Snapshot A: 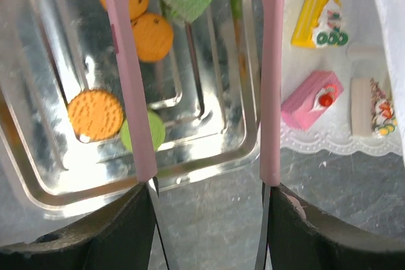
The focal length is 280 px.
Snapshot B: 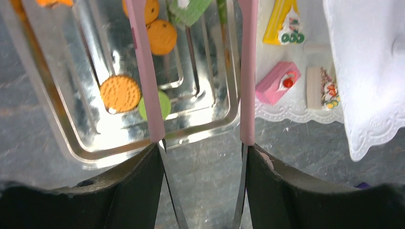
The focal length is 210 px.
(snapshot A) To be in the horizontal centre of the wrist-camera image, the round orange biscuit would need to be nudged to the right.
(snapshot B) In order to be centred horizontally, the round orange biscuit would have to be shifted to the right.
